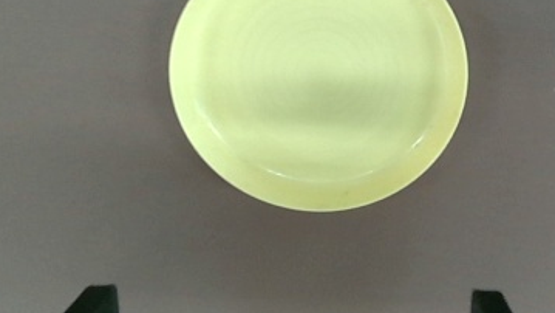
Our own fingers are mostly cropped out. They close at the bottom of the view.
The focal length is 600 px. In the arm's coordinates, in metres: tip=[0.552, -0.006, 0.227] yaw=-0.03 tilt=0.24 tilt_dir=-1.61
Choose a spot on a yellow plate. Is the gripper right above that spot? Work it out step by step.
Yellow plate: pixel (320, 50)
Where the gripper would land: (319, 51)
Offset right in the picture: about 0.001 m
Offset up in the picture: about 0.000 m
Picture right, in the arm's axes = (cos(yaw), sin(yaw)) = (cos(-0.03), sin(-0.03)) = (1.000, -0.030)
Picture up, in the arm's axes = (-sin(yaw), cos(yaw)) = (0.030, 1.000)
Move = offset right * picture right + offset up * picture up = 0.001 * (1.000, -0.030) + 0.000 * (0.030, 1.000) = (0.001, 0.000) m
Target = tip + move = (0.552, -0.006) + (0.001, 0.000) = (0.553, -0.006) m
Length of the move = sqrt(0.001^2 + 0.000^2) = 0.001 m
Lined up (within 0.02 m)? 0.001 < 0.02, so yes
